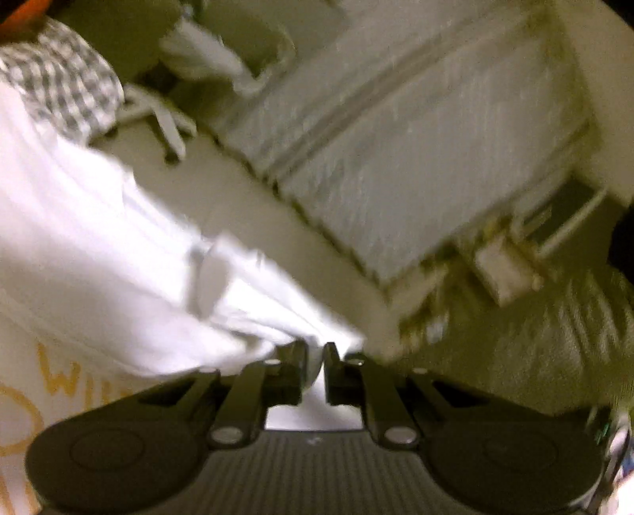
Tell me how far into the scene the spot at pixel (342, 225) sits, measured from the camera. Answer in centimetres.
180.0
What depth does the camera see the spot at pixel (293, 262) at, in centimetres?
132.8
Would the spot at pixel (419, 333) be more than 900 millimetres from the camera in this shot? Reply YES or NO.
YES.
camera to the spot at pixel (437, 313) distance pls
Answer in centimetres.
195.3
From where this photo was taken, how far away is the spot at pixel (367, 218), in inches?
70.6
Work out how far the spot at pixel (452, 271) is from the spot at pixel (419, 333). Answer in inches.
20.7
